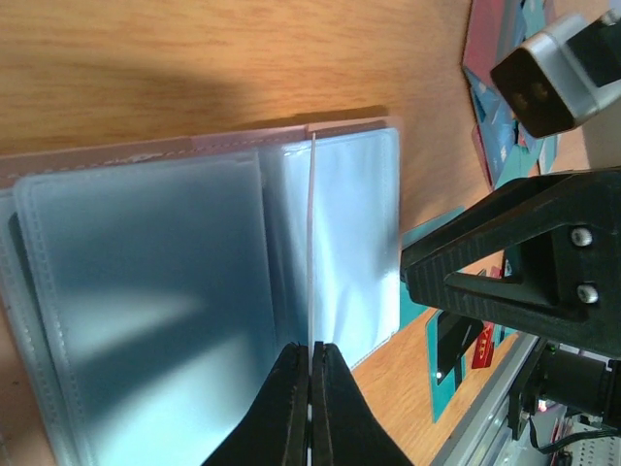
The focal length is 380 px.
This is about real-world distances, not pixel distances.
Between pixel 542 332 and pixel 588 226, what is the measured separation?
0.043m

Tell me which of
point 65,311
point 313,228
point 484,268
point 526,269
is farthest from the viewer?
point 484,268

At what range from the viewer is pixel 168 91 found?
0.324 ft

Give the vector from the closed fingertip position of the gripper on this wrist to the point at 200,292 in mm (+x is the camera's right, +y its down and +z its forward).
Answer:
(-30, -17, 9)

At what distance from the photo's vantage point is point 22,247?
76 millimetres

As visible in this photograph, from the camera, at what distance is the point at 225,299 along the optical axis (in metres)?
0.110

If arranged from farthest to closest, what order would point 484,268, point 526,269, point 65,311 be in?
point 484,268
point 526,269
point 65,311

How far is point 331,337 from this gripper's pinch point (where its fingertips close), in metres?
0.053

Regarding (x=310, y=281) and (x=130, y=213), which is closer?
(x=130, y=213)

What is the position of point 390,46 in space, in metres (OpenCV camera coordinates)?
(0.037, -0.081, 0.167)

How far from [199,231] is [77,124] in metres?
0.037

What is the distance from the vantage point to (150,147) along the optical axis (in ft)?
0.319

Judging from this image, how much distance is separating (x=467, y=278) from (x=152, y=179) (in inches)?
5.78

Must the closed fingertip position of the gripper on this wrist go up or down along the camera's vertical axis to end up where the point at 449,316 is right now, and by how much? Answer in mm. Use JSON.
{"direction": "down", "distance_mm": 23}

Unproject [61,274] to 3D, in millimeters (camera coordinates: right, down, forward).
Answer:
(-52, 9, 80)

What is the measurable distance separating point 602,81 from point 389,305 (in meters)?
0.122

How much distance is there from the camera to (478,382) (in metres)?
0.326

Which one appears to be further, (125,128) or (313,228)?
(313,228)

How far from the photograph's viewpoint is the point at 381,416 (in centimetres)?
20.6

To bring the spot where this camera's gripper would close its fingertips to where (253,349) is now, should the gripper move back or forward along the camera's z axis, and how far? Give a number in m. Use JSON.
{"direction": "forward", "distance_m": 0.027}

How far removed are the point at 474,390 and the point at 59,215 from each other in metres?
0.339

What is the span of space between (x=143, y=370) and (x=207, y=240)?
37mm

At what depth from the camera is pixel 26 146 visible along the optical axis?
7.9 centimetres

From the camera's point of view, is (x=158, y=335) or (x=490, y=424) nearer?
(x=158, y=335)

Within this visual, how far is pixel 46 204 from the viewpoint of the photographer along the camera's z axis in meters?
0.076

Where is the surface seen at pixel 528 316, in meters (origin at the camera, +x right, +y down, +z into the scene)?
(0.085, 0.033, 0.144)

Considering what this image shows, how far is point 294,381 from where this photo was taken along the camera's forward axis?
0.074 meters
